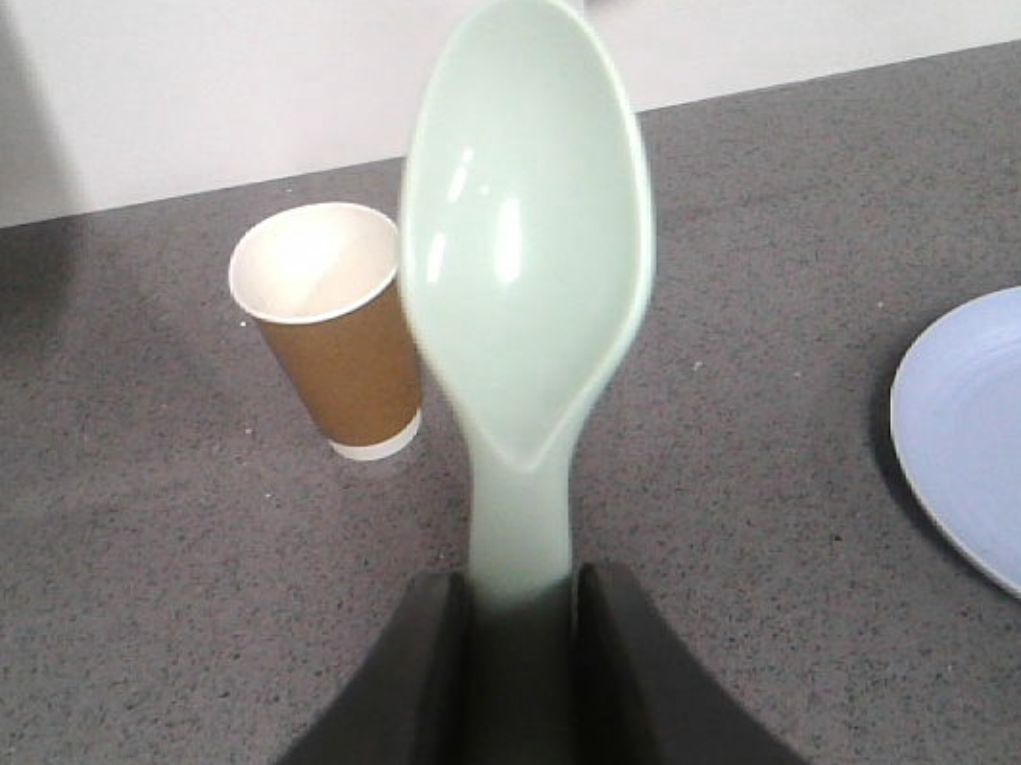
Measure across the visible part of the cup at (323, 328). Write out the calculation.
True size: about 14.1 cm
Endpoints: (304, 205), (344, 455)
Size in the image = sqrt((344 - 304)^2 + (455 - 205)^2) = 253 px
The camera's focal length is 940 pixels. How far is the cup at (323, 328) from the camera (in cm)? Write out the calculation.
Distance from the camera = focal length * true size / size in the image = 940 * 14.1 / 253 = 52.4 cm
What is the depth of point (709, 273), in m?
0.614
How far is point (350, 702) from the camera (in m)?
0.085
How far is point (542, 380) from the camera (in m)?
0.135
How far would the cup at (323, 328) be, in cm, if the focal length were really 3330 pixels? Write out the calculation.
Distance from the camera = focal length * true size / size in the image = 3330 * 14.1 / 253 = 185.6 cm
